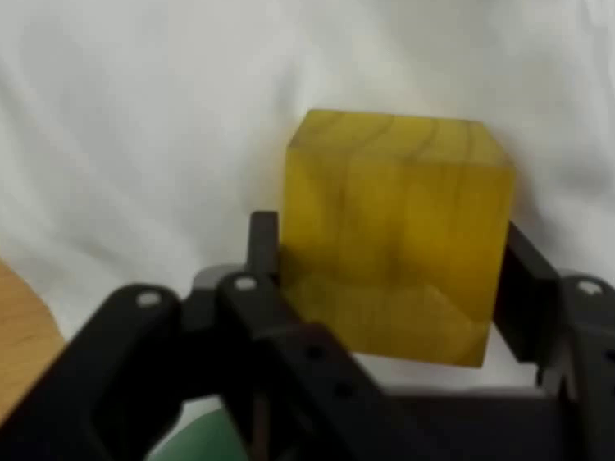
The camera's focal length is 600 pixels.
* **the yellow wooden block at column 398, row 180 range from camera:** 5.6 inches
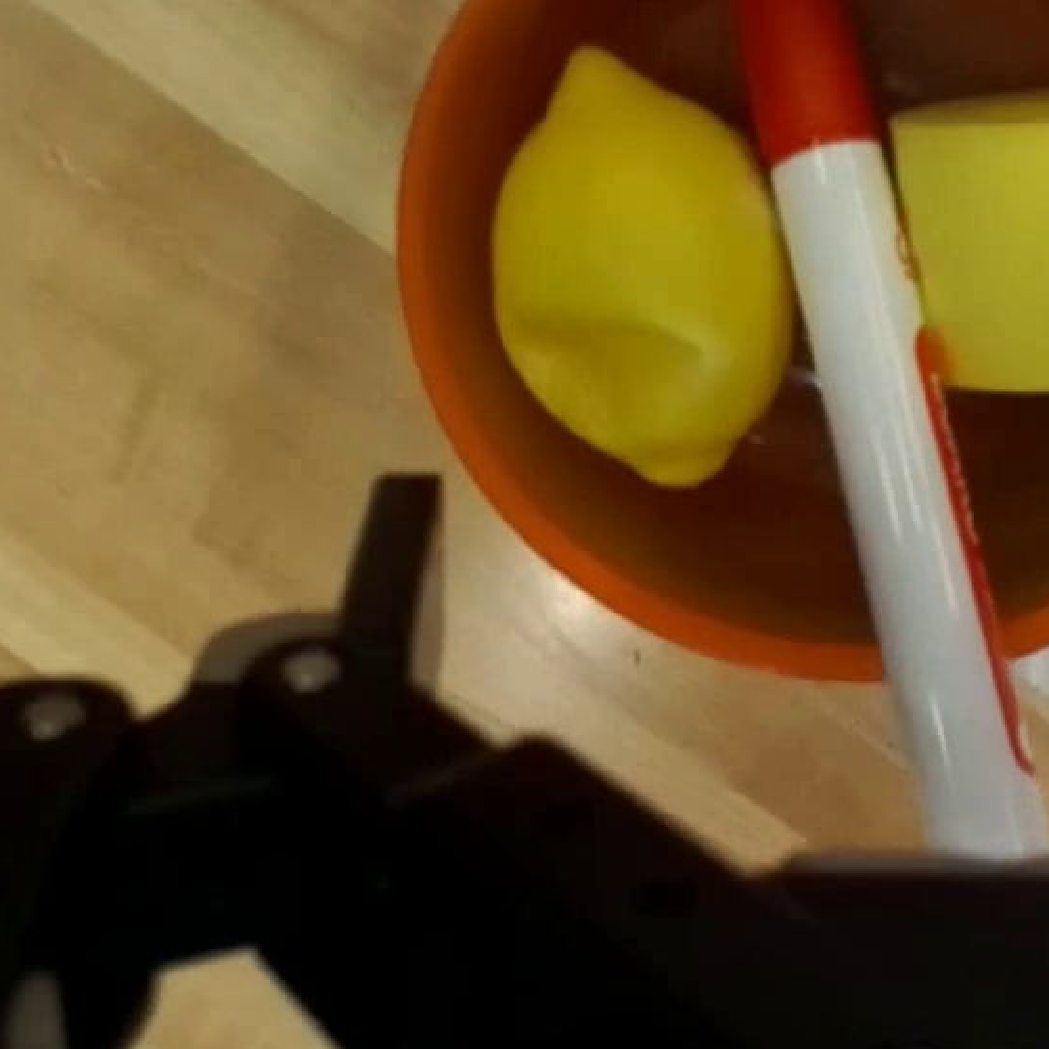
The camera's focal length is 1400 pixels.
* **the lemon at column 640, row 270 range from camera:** 7.6 inches
